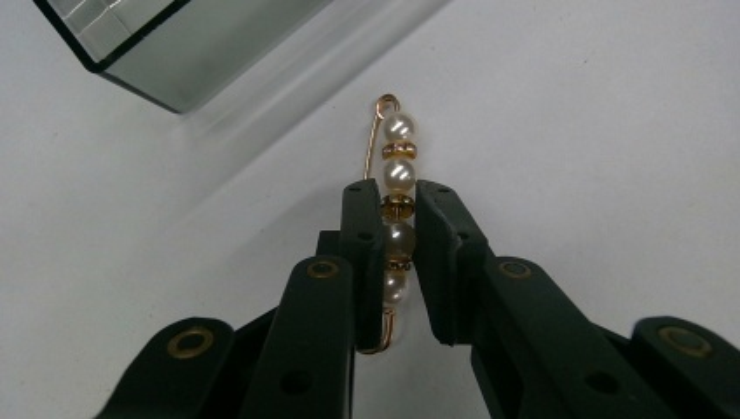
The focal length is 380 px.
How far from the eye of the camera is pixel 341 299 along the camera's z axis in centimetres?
6.6

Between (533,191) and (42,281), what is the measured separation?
0.158 metres

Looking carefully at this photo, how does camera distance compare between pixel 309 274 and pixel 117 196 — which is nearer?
pixel 309 274

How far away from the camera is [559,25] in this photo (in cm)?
11.9

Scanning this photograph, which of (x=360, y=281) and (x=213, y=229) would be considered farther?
(x=213, y=229)

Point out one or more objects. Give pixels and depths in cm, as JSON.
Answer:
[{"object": "pearl-beaded pin", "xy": [395, 175], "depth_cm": 9.8}]

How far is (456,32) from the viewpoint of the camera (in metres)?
0.120

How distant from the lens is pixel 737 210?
0.115 metres

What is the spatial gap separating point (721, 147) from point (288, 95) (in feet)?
0.443

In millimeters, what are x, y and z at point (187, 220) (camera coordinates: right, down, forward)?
(-58, 3, 120)

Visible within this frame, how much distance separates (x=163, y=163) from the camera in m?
0.121

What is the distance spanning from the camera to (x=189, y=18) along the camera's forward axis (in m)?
0.080

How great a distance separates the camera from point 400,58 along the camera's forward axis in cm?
12.0

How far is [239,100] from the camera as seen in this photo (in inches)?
4.77

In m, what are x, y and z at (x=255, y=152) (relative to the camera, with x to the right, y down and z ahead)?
(-0.036, -0.018, 0.120)

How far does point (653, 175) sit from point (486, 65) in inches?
2.43

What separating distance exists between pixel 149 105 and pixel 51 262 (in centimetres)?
6.0
